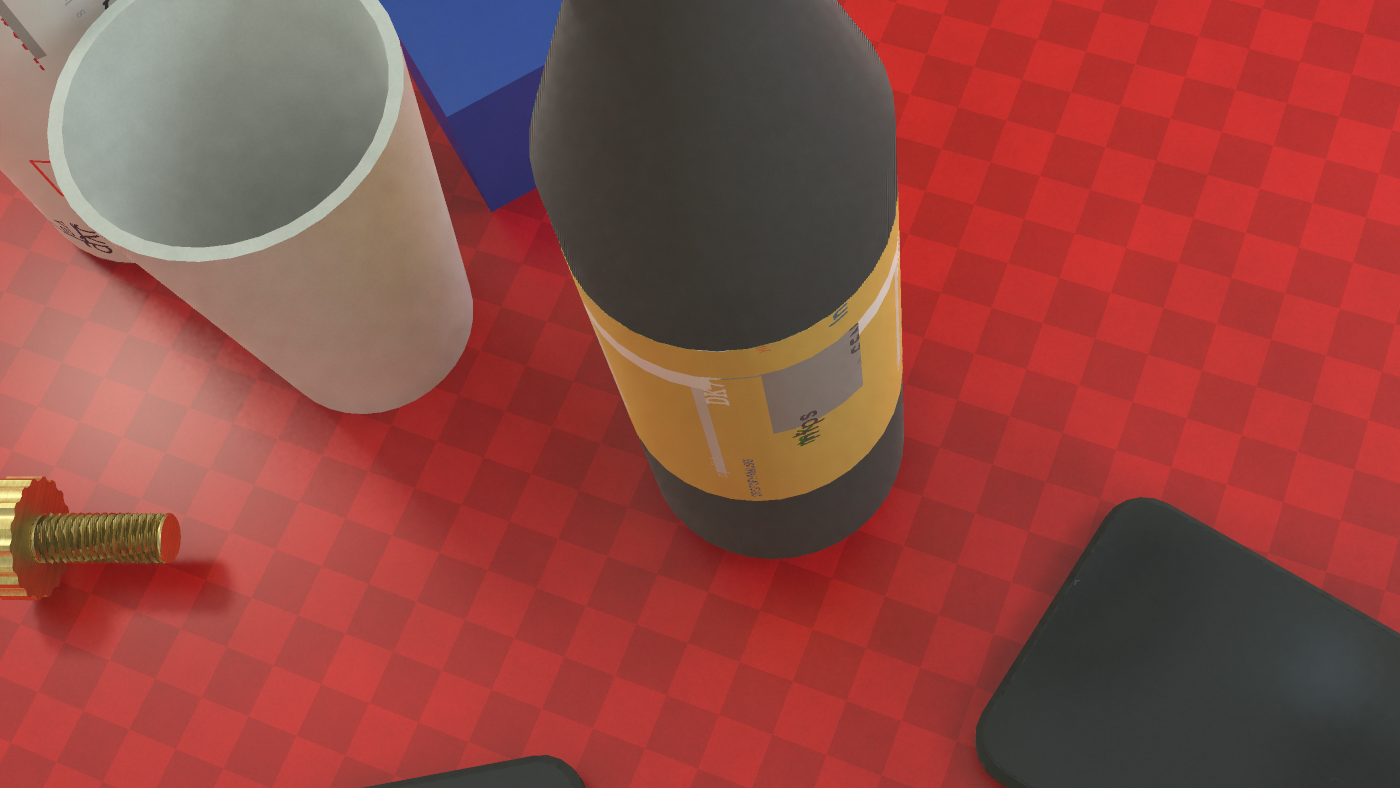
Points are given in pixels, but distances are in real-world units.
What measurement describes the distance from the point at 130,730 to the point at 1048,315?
0.235m

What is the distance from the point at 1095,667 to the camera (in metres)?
0.369

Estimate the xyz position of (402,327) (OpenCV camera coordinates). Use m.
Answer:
(-0.066, -0.015, 0.385)

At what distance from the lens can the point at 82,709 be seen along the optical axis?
40.1 cm

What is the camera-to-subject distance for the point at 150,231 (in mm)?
368

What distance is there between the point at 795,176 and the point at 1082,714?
161 millimetres

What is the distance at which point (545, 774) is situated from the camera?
1.227 ft

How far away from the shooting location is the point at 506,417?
41.7 centimetres

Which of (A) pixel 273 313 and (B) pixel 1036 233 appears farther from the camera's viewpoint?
(B) pixel 1036 233

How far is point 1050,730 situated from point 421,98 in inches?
9.01

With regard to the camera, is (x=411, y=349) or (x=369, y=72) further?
(x=411, y=349)

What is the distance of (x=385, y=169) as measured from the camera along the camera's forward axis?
335 millimetres

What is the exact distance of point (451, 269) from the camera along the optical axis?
397 mm

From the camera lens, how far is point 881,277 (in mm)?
300

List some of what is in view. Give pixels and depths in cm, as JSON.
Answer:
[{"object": "bolt", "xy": [69, 538], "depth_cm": 39.7}]

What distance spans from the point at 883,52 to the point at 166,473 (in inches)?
8.22

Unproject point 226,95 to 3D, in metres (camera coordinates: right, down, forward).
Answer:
(-0.105, -0.066, 0.383)

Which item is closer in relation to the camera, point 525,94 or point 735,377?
point 735,377
